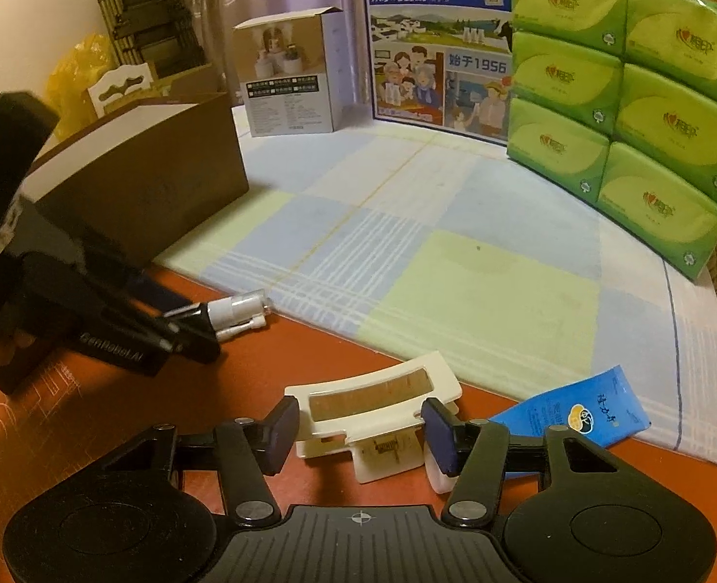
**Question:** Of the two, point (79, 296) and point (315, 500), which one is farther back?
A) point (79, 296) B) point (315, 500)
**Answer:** B) point (315, 500)

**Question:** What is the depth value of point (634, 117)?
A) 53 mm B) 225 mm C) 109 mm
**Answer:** B) 225 mm

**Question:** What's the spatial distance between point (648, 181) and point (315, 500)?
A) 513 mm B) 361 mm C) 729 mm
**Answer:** B) 361 mm

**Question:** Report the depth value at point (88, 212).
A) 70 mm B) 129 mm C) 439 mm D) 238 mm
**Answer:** D) 238 mm

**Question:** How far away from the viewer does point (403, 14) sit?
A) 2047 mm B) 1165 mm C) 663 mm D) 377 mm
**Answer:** D) 377 mm

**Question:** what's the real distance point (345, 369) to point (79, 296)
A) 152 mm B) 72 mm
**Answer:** A) 152 mm

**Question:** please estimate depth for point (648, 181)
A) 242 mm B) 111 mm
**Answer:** A) 242 mm

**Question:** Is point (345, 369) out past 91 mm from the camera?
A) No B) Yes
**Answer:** B) Yes

